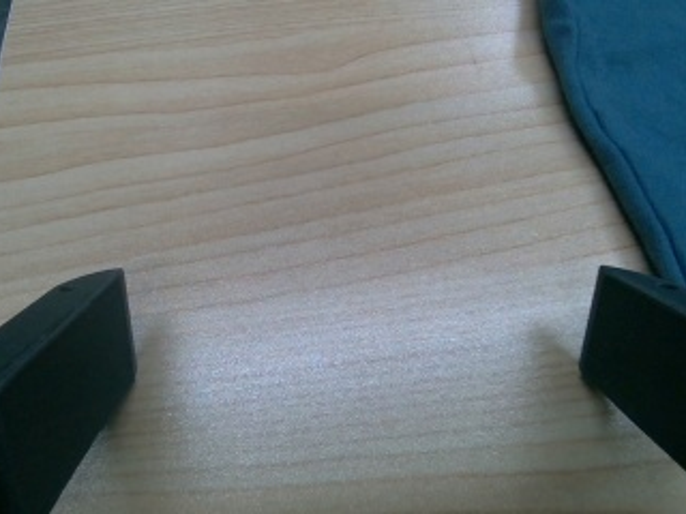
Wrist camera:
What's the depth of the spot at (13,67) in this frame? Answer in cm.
Maybe 13.1 cm.

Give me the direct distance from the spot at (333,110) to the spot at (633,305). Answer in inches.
The distance is about 3.4 in.

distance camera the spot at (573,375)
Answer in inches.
The spot at (573,375) sits about 4.0 in away.

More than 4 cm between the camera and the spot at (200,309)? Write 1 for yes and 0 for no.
1

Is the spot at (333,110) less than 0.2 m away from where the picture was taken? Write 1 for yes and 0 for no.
1

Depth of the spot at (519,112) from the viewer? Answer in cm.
Close to 13.2 cm.

